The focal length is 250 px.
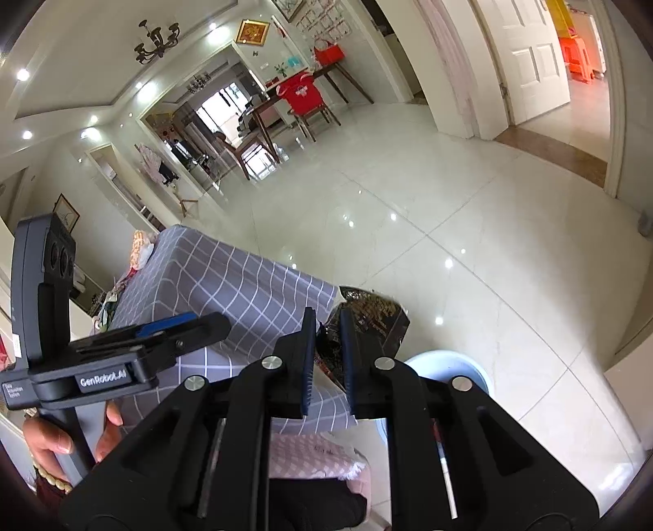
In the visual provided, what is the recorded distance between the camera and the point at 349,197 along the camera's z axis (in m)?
1.494

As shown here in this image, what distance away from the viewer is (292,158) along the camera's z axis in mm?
2591

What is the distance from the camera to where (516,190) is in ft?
2.854

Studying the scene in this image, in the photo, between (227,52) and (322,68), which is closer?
(322,68)

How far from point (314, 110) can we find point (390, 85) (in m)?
0.899

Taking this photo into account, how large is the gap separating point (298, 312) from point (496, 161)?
1.237 metres

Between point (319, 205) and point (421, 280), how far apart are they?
3.039 feet

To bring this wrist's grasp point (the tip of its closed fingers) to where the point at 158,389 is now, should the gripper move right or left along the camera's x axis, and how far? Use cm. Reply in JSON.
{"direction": "left", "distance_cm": 19.6}

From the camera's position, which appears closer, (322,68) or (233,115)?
(322,68)

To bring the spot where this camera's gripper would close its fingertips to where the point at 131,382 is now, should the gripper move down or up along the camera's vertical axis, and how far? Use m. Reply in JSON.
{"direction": "down", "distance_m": 0.026}

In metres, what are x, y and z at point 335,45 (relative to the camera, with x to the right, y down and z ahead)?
(0.073, -2.464, 2.234)

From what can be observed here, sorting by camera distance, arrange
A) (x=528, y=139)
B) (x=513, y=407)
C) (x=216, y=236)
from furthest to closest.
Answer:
(x=216, y=236) → (x=528, y=139) → (x=513, y=407)

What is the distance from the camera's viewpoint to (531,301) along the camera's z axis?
595 mm

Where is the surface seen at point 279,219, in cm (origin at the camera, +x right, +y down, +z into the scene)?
(-35.9, -23.6, 178.0)

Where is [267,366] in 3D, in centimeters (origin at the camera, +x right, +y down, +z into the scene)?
(-2.1, 3.8, 7.7)

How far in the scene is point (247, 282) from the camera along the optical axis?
1.381 ft

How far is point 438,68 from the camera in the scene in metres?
1.018

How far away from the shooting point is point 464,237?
2.937 feet

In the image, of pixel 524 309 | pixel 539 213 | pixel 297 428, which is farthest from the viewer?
pixel 539 213

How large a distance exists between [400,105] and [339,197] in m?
1.493

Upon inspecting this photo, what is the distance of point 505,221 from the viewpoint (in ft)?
2.704

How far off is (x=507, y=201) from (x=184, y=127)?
5.285m

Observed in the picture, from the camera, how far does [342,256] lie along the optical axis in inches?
46.77

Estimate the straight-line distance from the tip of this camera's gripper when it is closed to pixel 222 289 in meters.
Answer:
0.291

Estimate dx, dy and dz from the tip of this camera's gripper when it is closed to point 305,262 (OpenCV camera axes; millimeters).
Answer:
(-122, 12, 1173)

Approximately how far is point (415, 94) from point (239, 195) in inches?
89.29

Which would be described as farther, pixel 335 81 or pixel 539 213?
pixel 335 81
